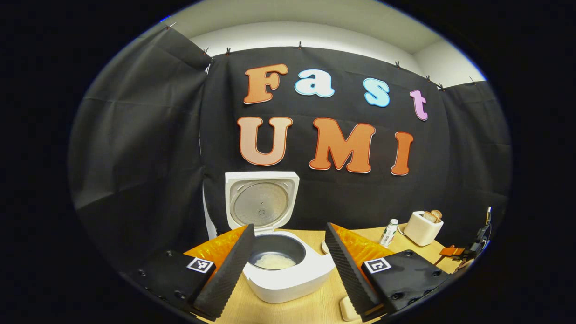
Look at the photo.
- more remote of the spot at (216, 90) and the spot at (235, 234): spot at (216, 90)
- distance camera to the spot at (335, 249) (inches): 4
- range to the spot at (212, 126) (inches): 32
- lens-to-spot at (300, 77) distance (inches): 28
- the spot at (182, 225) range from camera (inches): 25
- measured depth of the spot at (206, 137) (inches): 32
